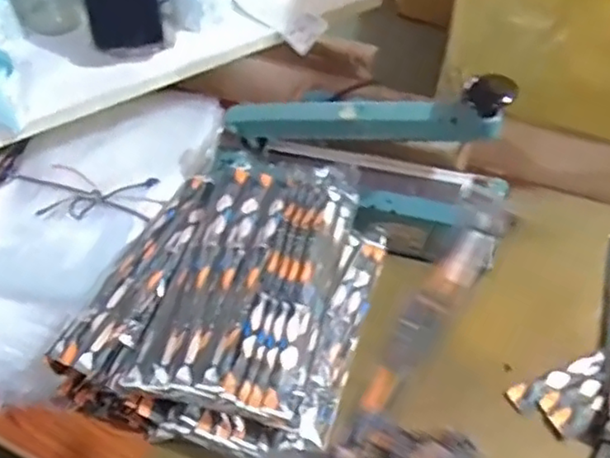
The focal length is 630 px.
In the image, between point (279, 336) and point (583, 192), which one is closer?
point (279, 336)

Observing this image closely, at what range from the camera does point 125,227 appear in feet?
2.160

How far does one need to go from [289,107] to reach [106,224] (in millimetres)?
223

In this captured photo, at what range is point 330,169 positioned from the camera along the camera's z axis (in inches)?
25.59

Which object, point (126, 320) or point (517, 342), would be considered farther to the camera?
point (517, 342)

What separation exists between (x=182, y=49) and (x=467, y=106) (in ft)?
1.140

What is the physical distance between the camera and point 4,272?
0.623 m

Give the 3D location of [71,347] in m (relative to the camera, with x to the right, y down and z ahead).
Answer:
(-0.203, 0.103, 0.541)

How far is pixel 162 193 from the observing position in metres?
0.688

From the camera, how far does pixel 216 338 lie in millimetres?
521

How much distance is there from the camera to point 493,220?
0.283 m

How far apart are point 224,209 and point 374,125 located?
0.160 meters

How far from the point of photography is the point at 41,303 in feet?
2.005

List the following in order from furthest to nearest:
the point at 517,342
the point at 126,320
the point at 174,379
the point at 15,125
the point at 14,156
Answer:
the point at 517,342, the point at 14,156, the point at 15,125, the point at 126,320, the point at 174,379

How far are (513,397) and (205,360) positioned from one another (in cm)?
27.4

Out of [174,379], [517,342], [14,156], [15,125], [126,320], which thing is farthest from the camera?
[517,342]

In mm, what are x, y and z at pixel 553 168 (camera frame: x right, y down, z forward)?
(284, -68, 737)

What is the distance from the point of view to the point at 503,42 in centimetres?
65.6

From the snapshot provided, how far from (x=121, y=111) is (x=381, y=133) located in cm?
32.6

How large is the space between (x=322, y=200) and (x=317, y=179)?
0.033 meters

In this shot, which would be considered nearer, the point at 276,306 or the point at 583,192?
the point at 276,306

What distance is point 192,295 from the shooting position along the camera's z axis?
0.553 meters

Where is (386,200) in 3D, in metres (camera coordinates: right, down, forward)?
(0.081, -0.028, 0.638)
